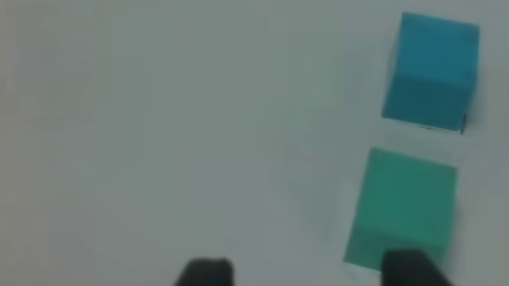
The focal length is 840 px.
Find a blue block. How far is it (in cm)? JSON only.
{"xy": [432, 80], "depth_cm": 40.5}
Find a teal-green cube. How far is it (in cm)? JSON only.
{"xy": [409, 193], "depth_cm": 36.2}
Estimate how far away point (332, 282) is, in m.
0.373
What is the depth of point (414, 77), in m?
0.406
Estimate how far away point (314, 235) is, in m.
0.387
